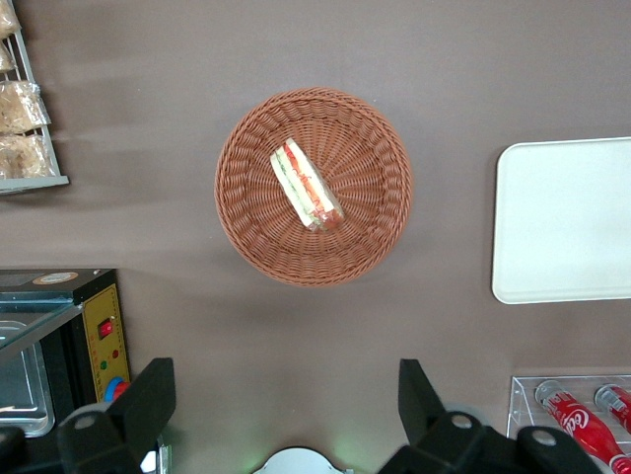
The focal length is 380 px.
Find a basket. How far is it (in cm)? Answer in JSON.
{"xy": [375, 212], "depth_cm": 61.0}
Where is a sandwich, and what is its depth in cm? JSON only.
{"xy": [306, 186], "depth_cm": 52.0}
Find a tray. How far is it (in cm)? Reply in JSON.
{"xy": [562, 222], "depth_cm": 61.9}
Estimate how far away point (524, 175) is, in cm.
60.5
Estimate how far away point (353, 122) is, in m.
0.57
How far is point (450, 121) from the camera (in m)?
0.59
